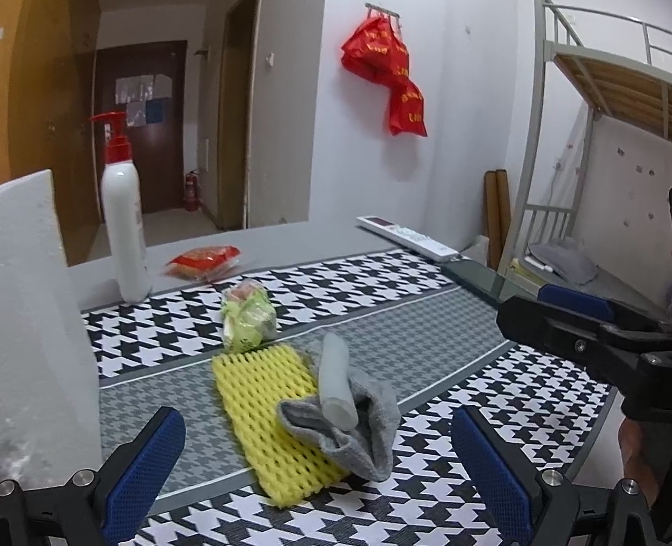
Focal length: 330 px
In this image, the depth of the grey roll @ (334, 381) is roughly 17.0 cm.
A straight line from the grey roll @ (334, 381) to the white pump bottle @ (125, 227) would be 24.4 cm long.
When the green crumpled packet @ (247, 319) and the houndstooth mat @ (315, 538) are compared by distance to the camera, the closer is the houndstooth mat.
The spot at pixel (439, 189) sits 182.9 cm from the camera.
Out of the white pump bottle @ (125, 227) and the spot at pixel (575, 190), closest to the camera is the white pump bottle @ (125, 227).
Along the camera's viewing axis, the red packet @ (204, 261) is 34.6 cm out.
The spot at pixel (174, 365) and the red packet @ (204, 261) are 15.2 cm apart.
